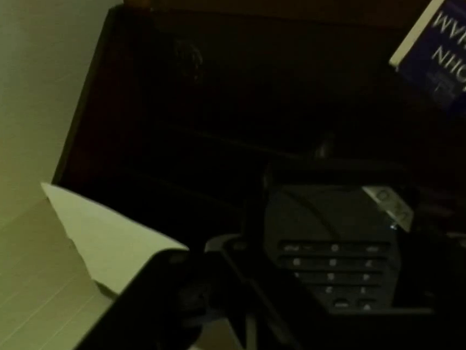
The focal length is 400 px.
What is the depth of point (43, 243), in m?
0.969
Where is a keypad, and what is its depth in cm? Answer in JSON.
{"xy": [333, 276], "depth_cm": 15.9}
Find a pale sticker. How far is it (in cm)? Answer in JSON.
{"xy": [389, 206], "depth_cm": 15.8}
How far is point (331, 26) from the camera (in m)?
0.497
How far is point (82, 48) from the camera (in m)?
1.029
